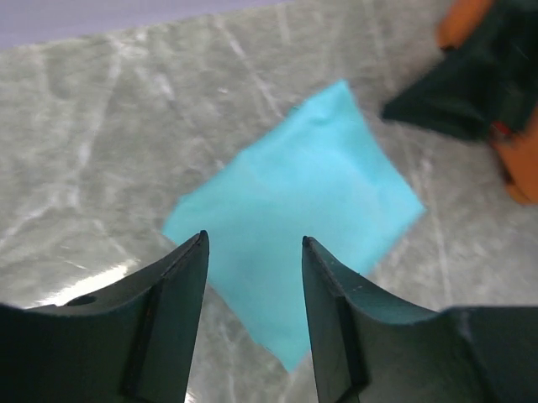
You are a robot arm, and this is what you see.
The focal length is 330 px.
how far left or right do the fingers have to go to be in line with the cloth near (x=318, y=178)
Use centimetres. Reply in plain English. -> The sideways correction needed to align the end effector with the cloth near (x=318, y=178) is 6 centimetres to the right.
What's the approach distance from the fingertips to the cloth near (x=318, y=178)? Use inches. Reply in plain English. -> The gripper's remaining advance to be level with the cloth near (x=318, y=178) is 7 inches.
